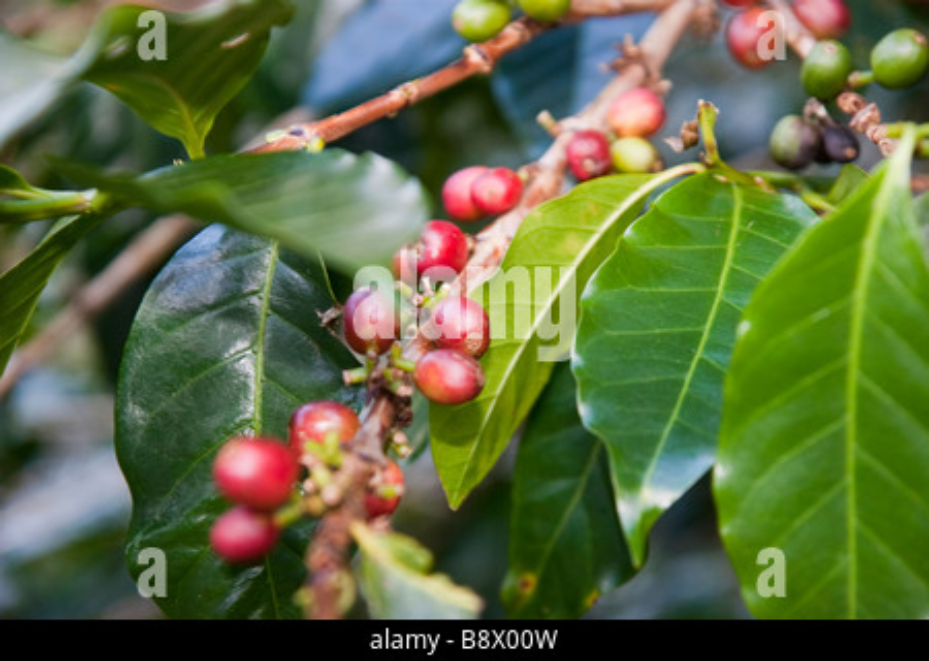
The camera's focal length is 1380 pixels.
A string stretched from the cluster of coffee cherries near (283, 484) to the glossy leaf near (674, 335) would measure 9.6 cm.
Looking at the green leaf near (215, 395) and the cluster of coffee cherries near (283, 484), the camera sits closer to the cluster of coffee cherries.
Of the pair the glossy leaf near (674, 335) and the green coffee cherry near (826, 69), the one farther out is the green coffee cherry.
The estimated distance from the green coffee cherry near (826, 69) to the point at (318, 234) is 15.2 cm.
